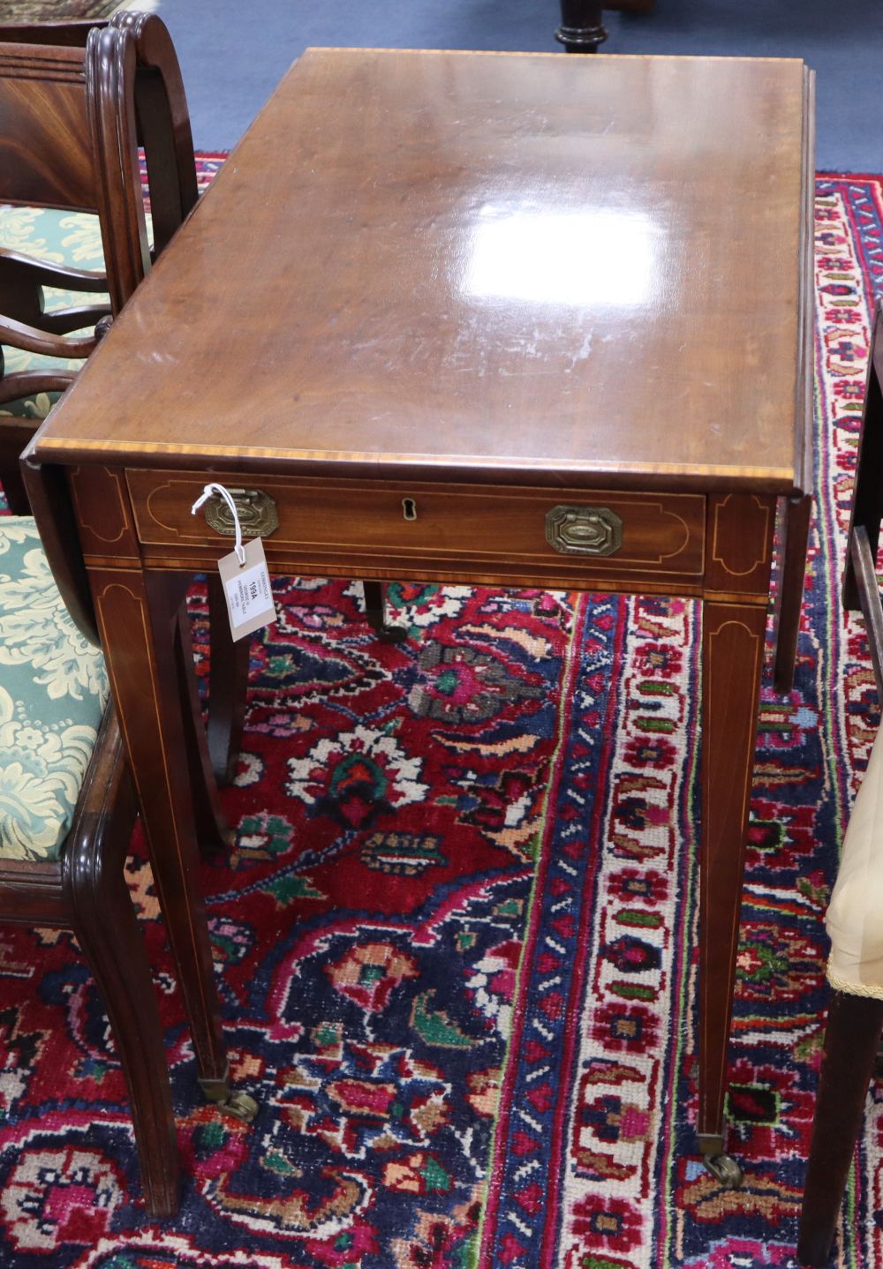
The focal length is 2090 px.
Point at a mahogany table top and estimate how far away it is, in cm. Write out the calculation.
Position in the image: (482, 278)
Opposite edges: (81, 373), (805, 234)
Size in the image = √((805 − 81)² + (373 − 234)²) = 737 px
True size ≈ 59.4 cm
Distance from the camera = focal length × true size / size in the image = 2090 × 59.4 / 737 = 168.4 cm
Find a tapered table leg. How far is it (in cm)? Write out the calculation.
Position in the image: (727, 778)
Opposite edges: (712, 1169), (743, 499)
Size in the image = √((743 − 712)² + (1169 − 499)²) = 671 px
True size ≈ 50.3 cm
Distance from the camera = focal length × true size / size in the image = 2090 × 50.3 / 671 = 156.7 cm
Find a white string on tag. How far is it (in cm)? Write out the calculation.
Position in the image: (233, 513)
Opposite edges: (207, 485), (244, 562)
Size in the image = √((244 − 207)² + (562 − 485)²) = 85 px
True size ≈ 6.2 cm
Distance from the camera = focal length × true size / size in the image = 2090 × 6.2 / 85 = 152.4 cm
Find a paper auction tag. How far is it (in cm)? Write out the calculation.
Position in the image: (246, 589)
Opposite edges: (245, 544), (249, 634)
Size in the image = √((249 − 245)² + (634 − 544)²) = 90 px
True size ≈ 6.7 cm
Distance from the camera = focal length × true size / size in the image = 2090 × 6.7 / 90 = 155.6 cm
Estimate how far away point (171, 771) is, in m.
1.675
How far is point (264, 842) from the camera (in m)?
2.135
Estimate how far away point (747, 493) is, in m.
1.454
